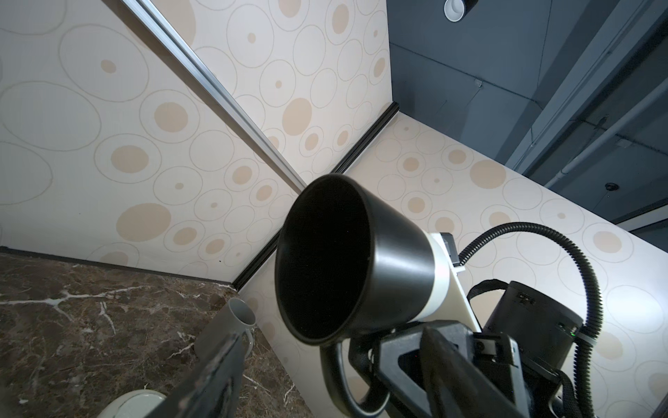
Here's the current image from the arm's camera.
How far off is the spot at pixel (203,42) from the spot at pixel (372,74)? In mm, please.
538 mm.
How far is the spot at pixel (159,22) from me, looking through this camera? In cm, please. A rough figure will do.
36 cm.
